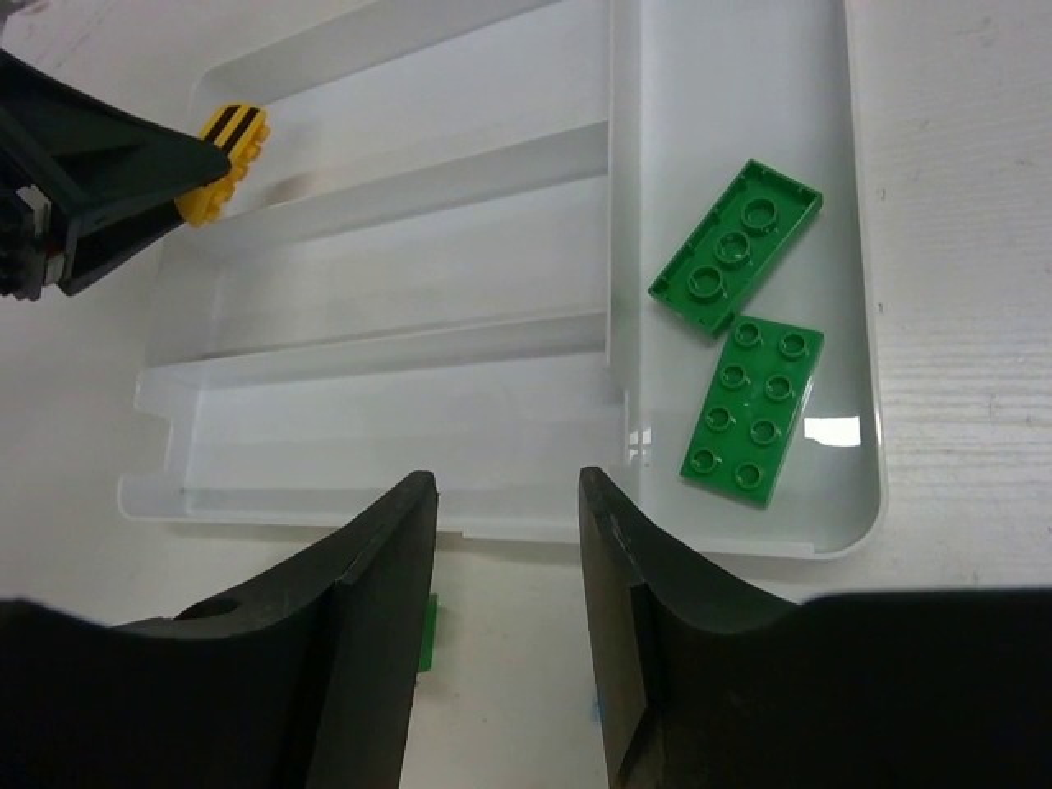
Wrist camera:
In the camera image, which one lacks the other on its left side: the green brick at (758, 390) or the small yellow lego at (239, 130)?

the small yellow lego

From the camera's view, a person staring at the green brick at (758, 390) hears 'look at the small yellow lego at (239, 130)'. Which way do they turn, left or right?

left

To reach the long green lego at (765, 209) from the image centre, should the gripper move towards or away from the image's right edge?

towards

